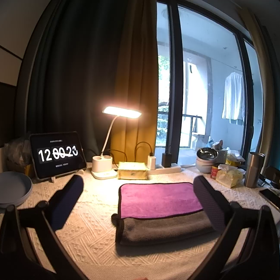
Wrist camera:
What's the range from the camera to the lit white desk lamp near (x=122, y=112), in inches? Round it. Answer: About 18 inches.
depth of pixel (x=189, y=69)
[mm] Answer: Pixel (x=189, y=69) sits about 1972 millimetres away.
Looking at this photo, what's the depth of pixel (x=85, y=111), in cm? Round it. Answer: 56 centimetres from the camera.
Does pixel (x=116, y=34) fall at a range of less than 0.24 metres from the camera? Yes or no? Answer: No
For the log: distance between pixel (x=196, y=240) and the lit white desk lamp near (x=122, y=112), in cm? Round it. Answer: approx 46 centimetres
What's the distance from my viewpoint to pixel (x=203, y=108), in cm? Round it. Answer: Looks like 227 centimetres.
